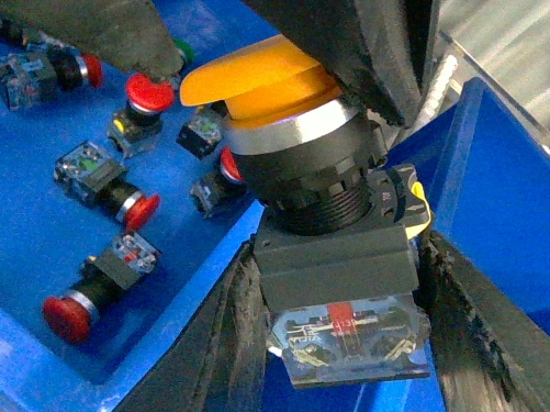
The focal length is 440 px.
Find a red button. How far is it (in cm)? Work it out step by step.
Position in the image: (67, 318)
Opposite edges: (47, 298), (87, 337)
Size in pixels = √((87 − 47)² + (337 − 298)²) = 56 px
Actual size ≈ 3.3 cm
Distance = focal length × actual size ÷ size in pixels = 440 × 3.3 ÷ 56 = 25.9 cm
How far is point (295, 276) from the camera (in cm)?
8.5
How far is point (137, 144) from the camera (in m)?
0.360
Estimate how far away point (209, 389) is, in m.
0.062
